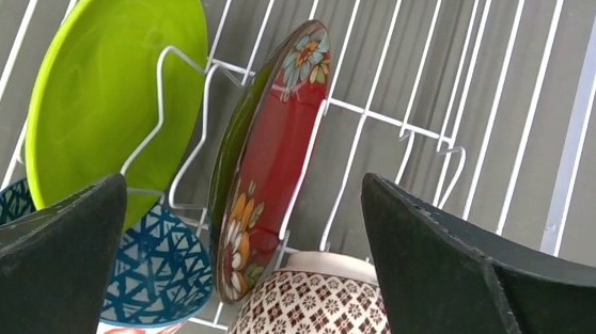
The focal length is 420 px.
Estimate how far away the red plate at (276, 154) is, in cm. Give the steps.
Actual span ≈ 15.3 cm
Edges: (226, 302), (317, 21)
Span in the image = sqrt((317 - 226)^2 + (302 - 21)^2) = 295 px
Distance from the camera = focal length * actual span / span in the image = 420 * 15.3 / 295 = 21.8 cm
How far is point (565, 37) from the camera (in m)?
0.36
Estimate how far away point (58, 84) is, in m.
0.17
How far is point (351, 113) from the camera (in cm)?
32.0
